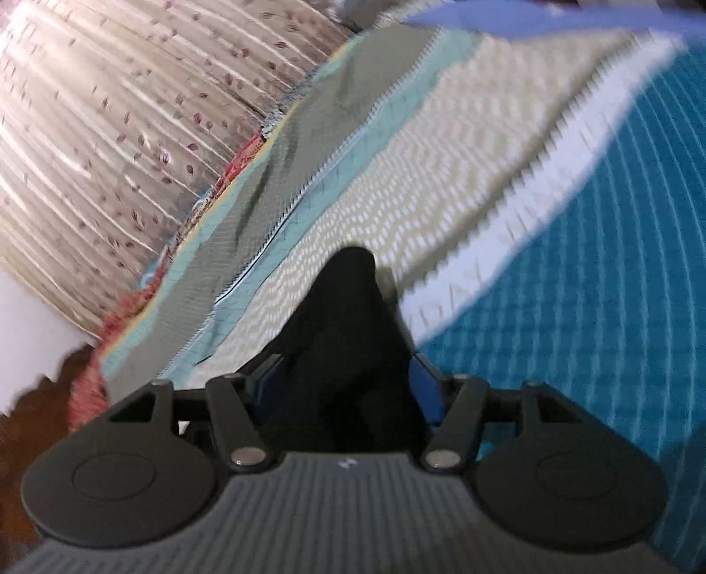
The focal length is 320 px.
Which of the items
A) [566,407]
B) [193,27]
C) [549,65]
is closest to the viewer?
[566,407]

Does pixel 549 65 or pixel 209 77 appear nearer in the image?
pixel 549 65

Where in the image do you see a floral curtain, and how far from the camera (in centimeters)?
(110,110), 94.2 centimeters

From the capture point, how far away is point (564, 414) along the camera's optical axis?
0.218 feet

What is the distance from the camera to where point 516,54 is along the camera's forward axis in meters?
0.259

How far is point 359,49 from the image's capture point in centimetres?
50.9

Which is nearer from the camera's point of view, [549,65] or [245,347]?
[549,65]

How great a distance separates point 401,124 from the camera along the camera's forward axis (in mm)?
421

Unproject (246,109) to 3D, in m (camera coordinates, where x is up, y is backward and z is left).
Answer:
(0.674, -1.110, 0.386)

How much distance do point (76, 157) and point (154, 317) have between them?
914mm

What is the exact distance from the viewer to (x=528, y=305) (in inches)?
5.47

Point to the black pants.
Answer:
[348, 335]

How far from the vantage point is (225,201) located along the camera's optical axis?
728 millimetres

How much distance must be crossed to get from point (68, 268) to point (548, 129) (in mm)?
1883

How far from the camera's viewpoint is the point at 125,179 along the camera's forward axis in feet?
3.655

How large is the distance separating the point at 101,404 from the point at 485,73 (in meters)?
1.334

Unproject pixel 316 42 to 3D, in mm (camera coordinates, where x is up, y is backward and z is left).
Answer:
(921, -1007, 114)

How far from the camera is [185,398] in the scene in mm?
81

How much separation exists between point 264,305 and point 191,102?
104.9 cm
